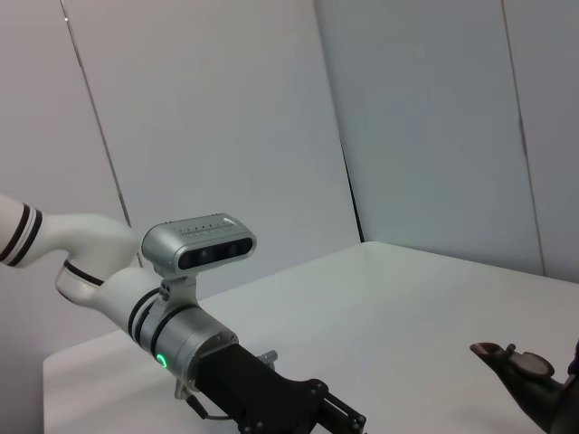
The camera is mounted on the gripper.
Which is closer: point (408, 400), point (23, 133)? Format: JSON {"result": "point (408, 400)"}
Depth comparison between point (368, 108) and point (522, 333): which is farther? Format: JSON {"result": "point (368, 108)"}
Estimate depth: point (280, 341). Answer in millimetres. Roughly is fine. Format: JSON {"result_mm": 680}
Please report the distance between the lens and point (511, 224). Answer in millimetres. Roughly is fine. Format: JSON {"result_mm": 731}
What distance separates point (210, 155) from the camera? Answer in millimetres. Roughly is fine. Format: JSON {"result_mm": 897}
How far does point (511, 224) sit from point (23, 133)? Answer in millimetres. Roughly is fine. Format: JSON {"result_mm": 681}
